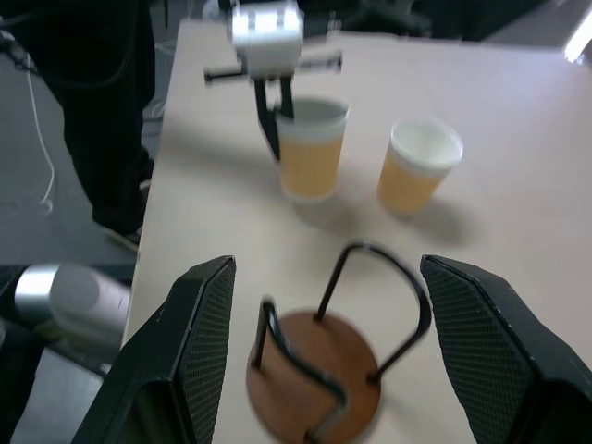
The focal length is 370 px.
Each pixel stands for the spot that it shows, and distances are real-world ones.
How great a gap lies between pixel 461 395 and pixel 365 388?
206 millimetres

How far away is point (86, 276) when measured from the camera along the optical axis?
437 millimetres

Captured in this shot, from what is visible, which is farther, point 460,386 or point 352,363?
point 352,363

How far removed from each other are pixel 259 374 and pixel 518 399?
0.757ft

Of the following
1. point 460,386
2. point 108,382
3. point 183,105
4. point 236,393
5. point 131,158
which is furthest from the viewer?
point 131,158

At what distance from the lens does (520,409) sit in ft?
0.201

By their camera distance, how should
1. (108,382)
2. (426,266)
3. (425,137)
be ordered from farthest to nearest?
1. (425,137)
2. (426,266)
3. (108,382)

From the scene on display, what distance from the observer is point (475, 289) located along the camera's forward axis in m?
0.077

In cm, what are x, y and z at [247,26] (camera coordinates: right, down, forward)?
(-2.9, -12.8, 23.5)

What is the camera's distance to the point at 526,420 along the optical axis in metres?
0.061

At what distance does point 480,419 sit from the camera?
0.073 m

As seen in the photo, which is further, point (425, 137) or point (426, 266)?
point (425, 137)

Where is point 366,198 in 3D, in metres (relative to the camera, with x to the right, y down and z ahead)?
(0.083, -0.027, 0.401)

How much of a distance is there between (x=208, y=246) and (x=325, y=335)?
13.5cm

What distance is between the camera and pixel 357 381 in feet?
0.891

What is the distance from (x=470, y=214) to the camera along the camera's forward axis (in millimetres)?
403

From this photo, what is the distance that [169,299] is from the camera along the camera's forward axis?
0.244 ft

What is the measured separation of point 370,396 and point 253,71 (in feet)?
0.816

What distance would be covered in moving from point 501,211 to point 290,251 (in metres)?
0.252

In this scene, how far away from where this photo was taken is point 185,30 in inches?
23.19

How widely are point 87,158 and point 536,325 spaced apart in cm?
102.6

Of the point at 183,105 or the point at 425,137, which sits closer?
the point at 425,137

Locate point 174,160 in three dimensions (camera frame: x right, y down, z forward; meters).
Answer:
(-0.131, -0.070, 0.407)
